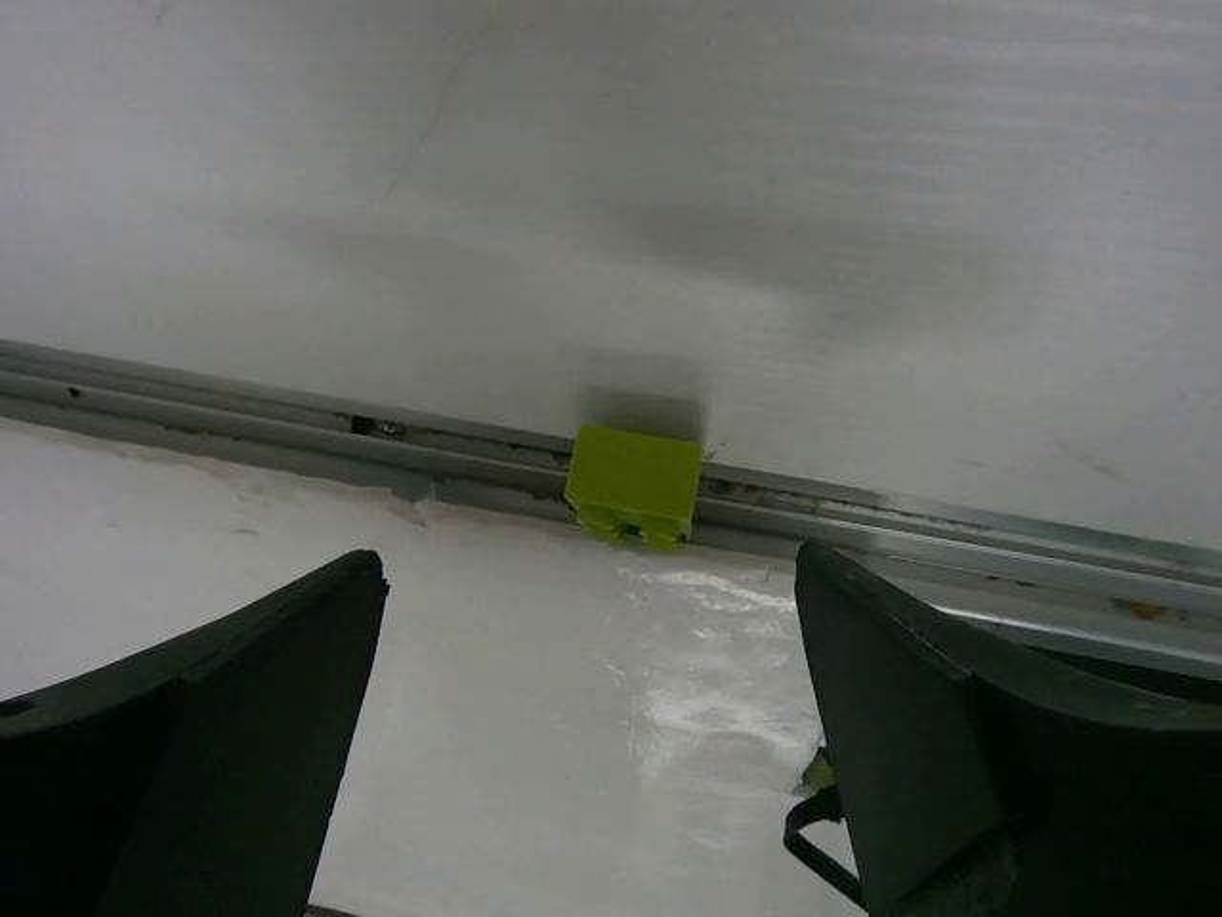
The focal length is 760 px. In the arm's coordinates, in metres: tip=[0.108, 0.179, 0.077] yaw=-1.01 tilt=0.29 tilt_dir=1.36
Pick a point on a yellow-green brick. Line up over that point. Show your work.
Yellow-green brick: pixel (634, 482)
Going straight down, the gripper lands at: (634, 423)
Offset right in the image ~ 0.003 m
Offset up in the image ~ -0.011 m
Image right, in the arm's axes = (cos(yaw), sin(yaw)) = (cos(-1.01), sin(-1.01)) = (0.532, -0.847)
Image up, in the arm's axes = (-sin(yaw), cos(yaw)) = (0.847, 0.532)
Move = offset right * image right + offset up * image up = 0.003 * (0.532, -0.847) + (-0.011) * (0.847, 0.532) = (-0.008, -0.008) m
Goal = tip + move = (0.108, 0.179) + (-0.008, -0.008) = (0.100, 0.171) m
Distance to move = sqrt((-0.008)**2 + (-0.008)**2) = 0.011 m
Lined up before moving (within 0.02 m)? 0.011 < 0.02, so yes
